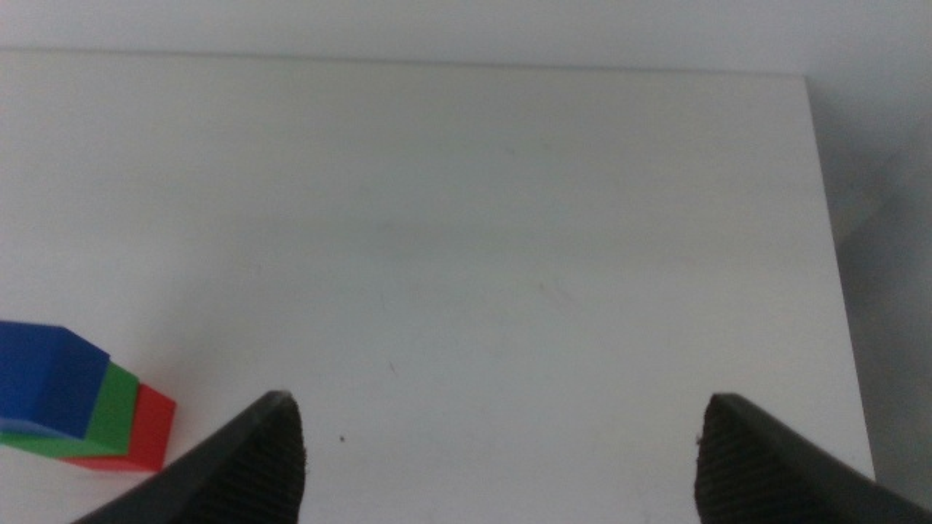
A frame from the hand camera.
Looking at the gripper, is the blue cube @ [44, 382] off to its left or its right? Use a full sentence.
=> To center on the blue cube @ [44, 382], the arm must translate left.
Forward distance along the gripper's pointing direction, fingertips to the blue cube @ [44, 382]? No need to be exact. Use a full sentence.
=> The axial distance from the jaws to the blue cube @ [44, 382] is 0.19 metres.
